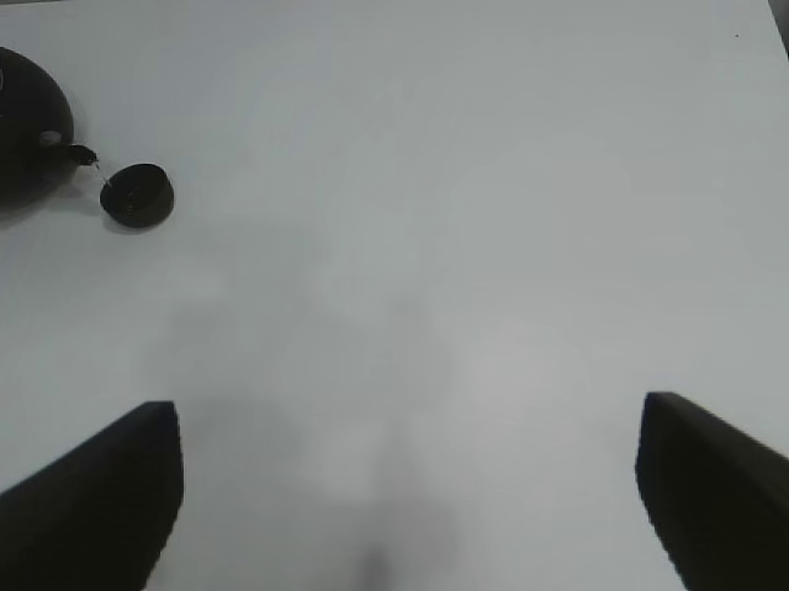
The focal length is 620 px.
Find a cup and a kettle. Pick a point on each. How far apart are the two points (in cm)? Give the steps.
Cup: pixel (137, 195), depth ~ 42.4 cm
Kettle: pixel (31, 123), depth ~ 41.1 cm
Difference in the image plane ~ 7.8 cm
Depth difference = 42.4 - 41.1 = 1.3 cm
Distance = sqrt(difference in the image plane**2 + depth difference**2) = sqrt(7.8**2 + 1.3**2) = 7.9 cm
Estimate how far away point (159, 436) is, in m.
0.110
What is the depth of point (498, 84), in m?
0.495
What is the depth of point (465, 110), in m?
0.481
